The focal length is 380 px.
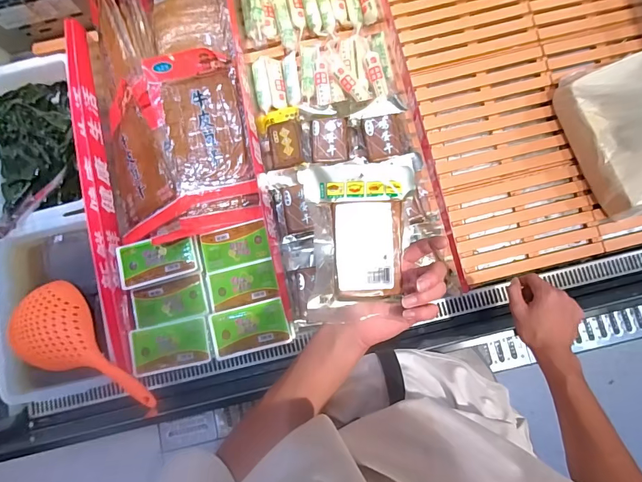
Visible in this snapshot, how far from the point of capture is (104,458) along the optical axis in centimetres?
162.6

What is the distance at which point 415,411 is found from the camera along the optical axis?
0.36 m

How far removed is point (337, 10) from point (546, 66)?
19.97 inches

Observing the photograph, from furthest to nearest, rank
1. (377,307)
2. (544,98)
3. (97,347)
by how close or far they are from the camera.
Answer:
1. (544,98)
2. (97,347)
3. (377,307)

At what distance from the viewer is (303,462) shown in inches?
11.74

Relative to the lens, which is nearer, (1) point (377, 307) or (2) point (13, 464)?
(1) point (377, 307)

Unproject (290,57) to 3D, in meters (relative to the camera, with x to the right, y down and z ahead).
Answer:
(-0.066, -0.426, 0.893)

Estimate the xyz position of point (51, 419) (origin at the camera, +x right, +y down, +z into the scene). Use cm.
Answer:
(-53.8, 36.0, 82.3)

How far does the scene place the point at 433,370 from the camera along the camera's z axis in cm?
48.6

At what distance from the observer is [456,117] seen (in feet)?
2.87

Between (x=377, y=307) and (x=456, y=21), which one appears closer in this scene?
(x=377, y=307)

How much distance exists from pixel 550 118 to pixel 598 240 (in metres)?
0.30

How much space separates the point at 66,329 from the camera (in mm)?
748

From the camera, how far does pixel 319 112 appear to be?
82.9 cm

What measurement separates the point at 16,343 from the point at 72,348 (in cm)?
10.4

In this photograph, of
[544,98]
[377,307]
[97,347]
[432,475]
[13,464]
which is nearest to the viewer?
[432,475]

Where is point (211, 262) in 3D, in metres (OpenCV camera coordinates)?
(-0.221, 0.044, 0.809)

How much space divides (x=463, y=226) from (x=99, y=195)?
2.498ft

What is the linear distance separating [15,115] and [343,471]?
40.42 inches

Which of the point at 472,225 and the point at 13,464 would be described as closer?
the point at 472,225

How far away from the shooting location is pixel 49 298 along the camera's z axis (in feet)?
2.52

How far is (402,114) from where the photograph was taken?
83.6 cm

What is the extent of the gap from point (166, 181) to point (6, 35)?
0.61 m
